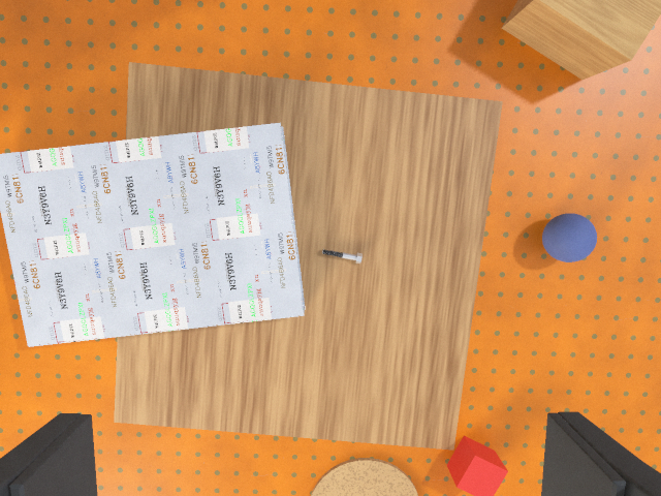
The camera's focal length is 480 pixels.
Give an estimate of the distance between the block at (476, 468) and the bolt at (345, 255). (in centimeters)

The 3D distance between the block at (476, 468) and the bolt at (345, 255) comes to 20.9 centimeters.

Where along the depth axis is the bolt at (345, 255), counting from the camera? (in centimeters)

Looking through the camera, the bolt at (345, 255) is about 39.8 centimeters away.

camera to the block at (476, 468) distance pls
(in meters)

The estimated depth of the block at (476, 468) from the camera is 0.398 meters.

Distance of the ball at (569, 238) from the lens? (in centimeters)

The ball at (569, 238) has a depth from the camera of 36.8 centimeters.

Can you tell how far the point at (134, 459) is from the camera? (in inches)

Relative to the camera, the point at (134, 459) sits at a depth of 16.7 inches.

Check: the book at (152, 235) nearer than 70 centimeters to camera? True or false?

true

